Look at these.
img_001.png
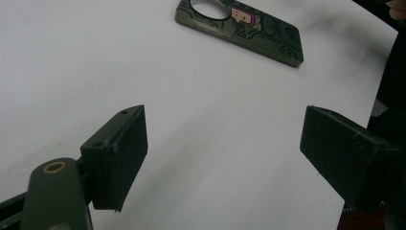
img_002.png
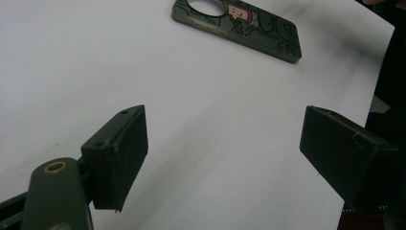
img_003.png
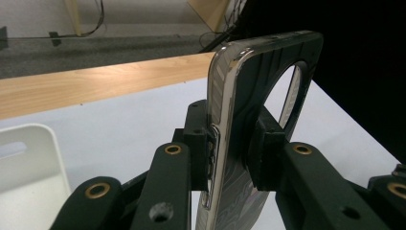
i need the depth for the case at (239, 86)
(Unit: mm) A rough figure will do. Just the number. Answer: 73
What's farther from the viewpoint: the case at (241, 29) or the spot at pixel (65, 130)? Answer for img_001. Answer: case at (241, 29)
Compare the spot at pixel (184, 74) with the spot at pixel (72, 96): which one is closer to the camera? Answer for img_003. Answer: spot at pixel (72, 96)
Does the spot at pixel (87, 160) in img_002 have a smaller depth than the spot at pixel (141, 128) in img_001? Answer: yes
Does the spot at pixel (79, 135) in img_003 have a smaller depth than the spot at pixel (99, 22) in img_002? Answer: no
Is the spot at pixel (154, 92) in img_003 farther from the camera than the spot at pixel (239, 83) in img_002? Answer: yes
